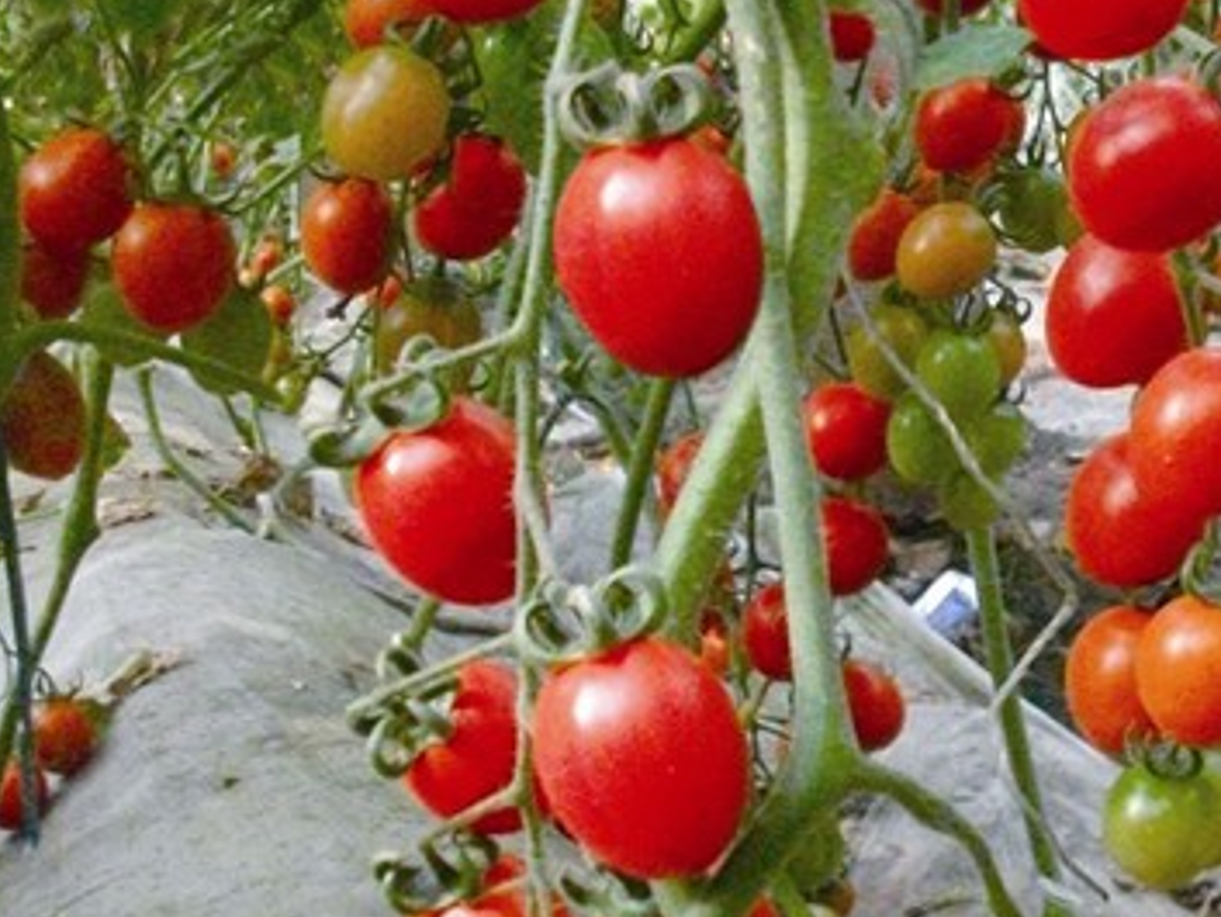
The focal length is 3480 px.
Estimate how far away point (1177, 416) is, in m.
0.58
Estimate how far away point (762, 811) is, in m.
0.48
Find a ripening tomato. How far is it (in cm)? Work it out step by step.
Pixel: (641, 759)
Edge pixels: (596, 655), (696, 873)
Size in the image = sqrt((696 - 596)**2 + (873 - 655)**2) = 240 px
Actual size ~ 3.2 cm
Depth = focal length * actual size / size in the image = 3480 * 3.2 / 240 = 46.4 cm
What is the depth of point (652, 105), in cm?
48.1
